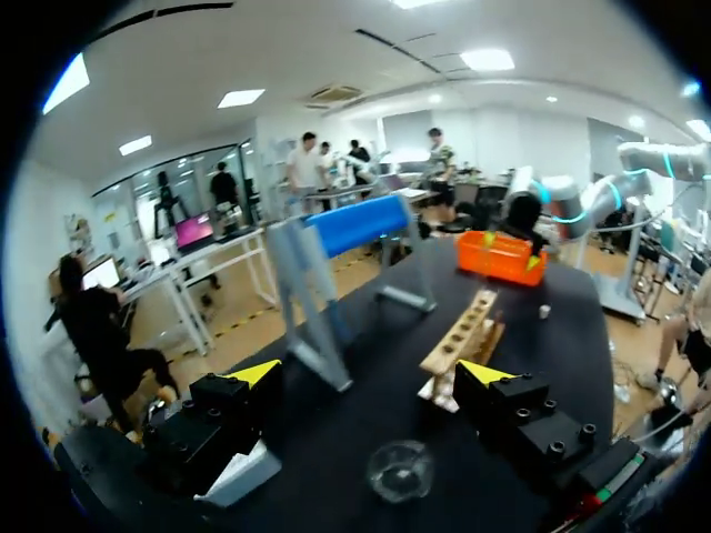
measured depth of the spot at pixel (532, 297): 53.1 cm
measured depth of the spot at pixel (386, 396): 34.7 cm
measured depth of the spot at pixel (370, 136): 570.7 cm
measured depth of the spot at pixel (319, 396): 35.5 cm
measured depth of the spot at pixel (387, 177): 245.9 cm
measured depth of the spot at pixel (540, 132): 317.2 cm
